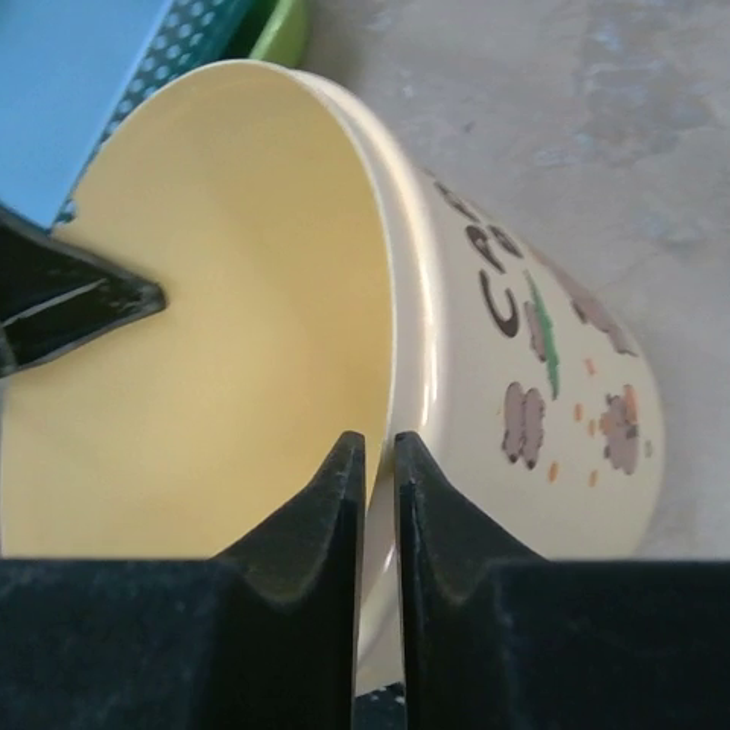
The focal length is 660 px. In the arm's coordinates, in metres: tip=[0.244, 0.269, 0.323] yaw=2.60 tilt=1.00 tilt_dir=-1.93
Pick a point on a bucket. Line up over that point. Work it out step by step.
Bucket: pixel (210, 396)
Where the gripper would land: (507, 431)
Offset right in the image ≈ -0.122 m
Offset up in the image ≈ 0.016 m
Image right, in the arm's axes = (cos(yaw), sin(yaw)) = (cos(2.60), sin(2.60)) = (-0.857, 0.516)
Image up, in the arm's axes = (-sin(yaw), cos(yaw)) = (-0.516, -0.857)
Move = offset right * image right + offset up * image up = -0.122 * (-0.857, 0.516) + 0.016 * (-0.516, -0.857) = (0.096, -0.077) m
Goal = tip + move = (0.244, 0.269) + (0.096, -0.077) = (0.340, 0.192) m
Distance to move = sqrt(0.096^2 + (-0.077)^2) = 0.123 m
Already lined up (within 0.02 m)? 0.123 >= 0.02, so no
